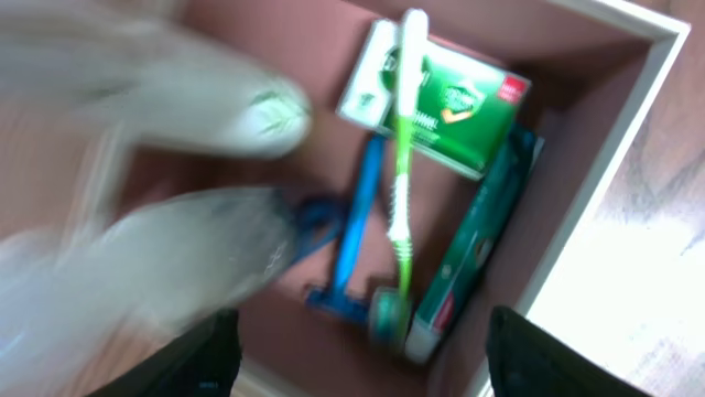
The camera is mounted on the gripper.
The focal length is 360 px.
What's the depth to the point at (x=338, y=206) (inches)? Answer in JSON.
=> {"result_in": 9}
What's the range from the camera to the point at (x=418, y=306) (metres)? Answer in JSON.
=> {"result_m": 0.22}
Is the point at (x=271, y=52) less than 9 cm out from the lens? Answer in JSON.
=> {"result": false}
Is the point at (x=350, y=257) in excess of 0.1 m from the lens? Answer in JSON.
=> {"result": true}
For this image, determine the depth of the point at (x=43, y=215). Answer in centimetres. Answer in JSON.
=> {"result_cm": 28}
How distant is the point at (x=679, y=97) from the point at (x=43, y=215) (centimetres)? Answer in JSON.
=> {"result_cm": 43}
